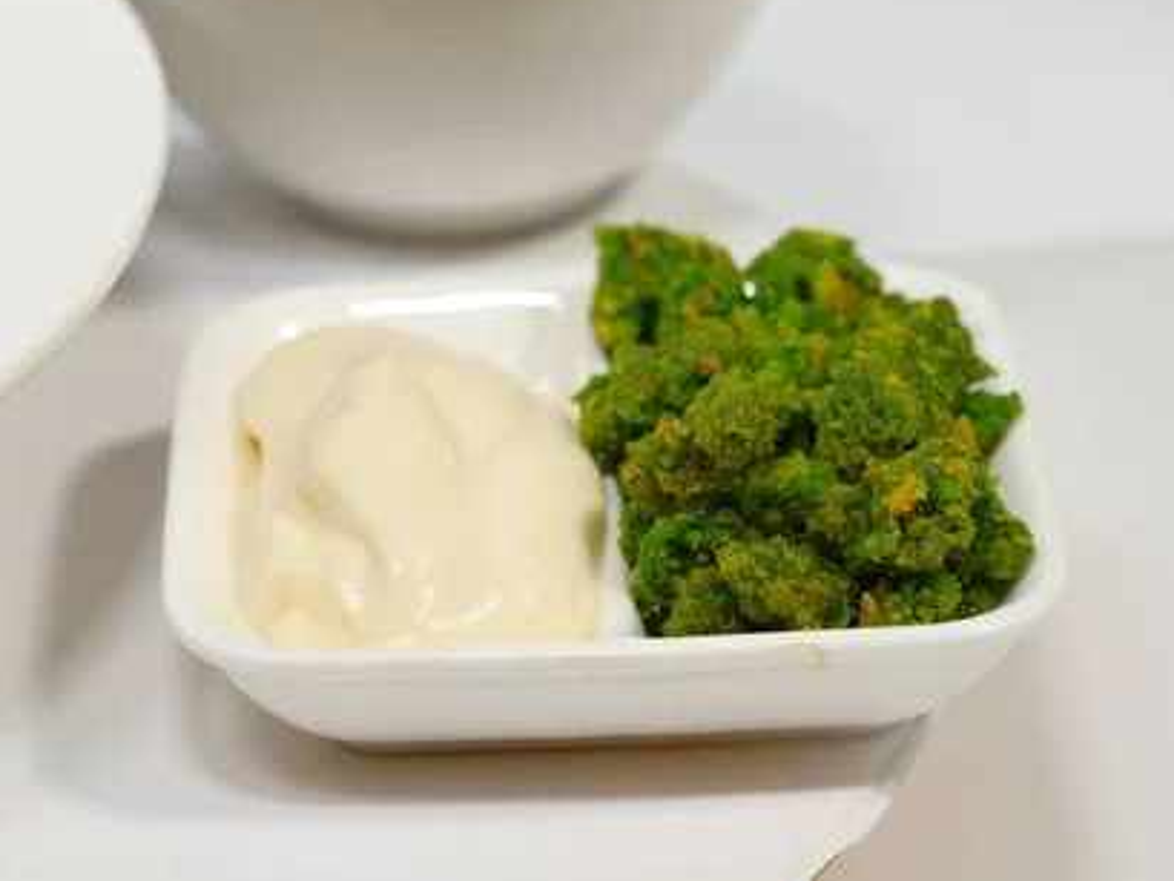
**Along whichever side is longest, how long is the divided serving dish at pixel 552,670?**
12.8 cm.

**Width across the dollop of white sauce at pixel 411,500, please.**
6.1 cm.

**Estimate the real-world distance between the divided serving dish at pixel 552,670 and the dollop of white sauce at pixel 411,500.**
4.3 cm.

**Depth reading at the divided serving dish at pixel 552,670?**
40.9 cm.

